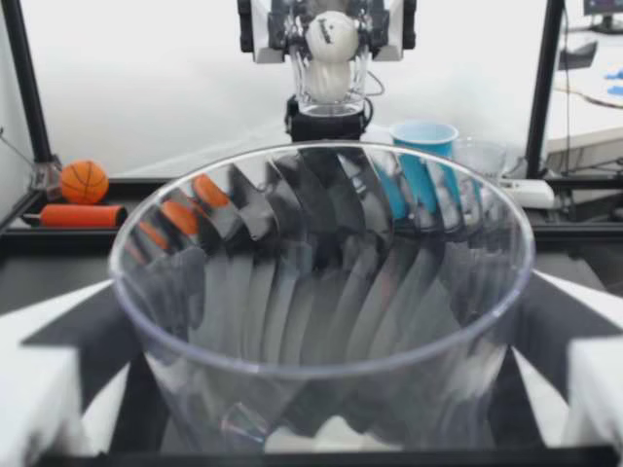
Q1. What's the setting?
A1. A robot workspace with a black frame

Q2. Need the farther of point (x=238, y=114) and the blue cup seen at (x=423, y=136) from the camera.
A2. Point (x=238, y=114)

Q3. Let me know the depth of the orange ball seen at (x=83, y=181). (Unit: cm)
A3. 88.5 centimetres

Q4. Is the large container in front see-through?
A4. Yes, it's clear.

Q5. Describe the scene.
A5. A large clear ribbed container fills the foreground, between pale blurry gripper fingers. Behind it are a small basketball and an orange cylinder on the left, and a blue cup and a clear cup on the right. Another robot arm hangs at the top against a white background, with white ball-like objects at its gripper.

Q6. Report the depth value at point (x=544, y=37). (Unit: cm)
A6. 85.8 centimetres

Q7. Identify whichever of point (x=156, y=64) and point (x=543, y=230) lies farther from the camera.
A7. Point (x=156, y=64)

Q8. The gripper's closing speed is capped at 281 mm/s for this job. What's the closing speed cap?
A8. 281 mm/s

